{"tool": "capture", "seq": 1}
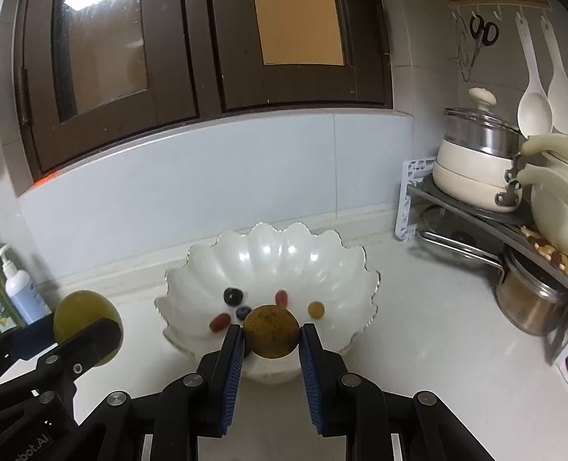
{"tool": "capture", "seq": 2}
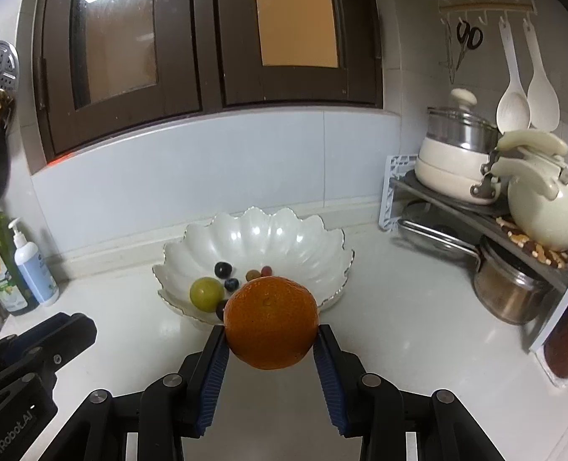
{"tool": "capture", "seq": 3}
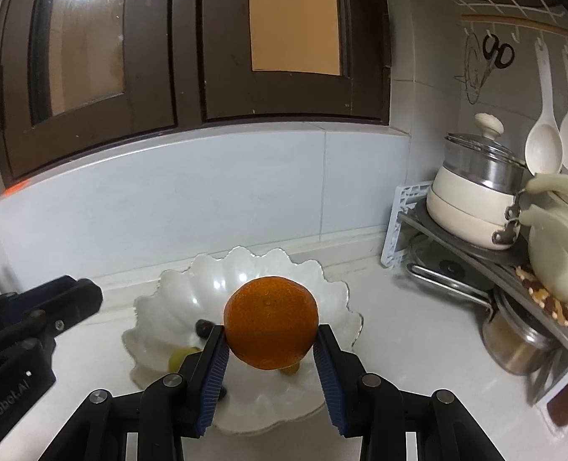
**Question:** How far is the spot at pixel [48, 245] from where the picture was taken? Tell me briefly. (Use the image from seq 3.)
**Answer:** About 291 millimeters.

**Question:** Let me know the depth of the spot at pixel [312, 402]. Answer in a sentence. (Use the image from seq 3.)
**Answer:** The camera is 199 millimeters from the spot at pixel [312, 402].

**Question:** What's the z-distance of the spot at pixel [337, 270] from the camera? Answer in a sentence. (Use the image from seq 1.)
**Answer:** The camera is 369 millimeters from the spot at pixel [337, 270].

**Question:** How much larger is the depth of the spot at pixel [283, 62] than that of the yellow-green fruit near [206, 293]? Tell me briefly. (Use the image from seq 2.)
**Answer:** by 136 millimeters

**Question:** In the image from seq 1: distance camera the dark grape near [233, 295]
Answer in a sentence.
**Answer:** I'd estimate 350 millimeters.

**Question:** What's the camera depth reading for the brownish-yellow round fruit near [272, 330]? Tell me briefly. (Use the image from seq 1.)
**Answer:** Estimated at 107 millimeters.

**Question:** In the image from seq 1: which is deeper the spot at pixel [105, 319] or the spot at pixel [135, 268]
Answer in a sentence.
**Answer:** The spot at pixel [135, 268] is farther.

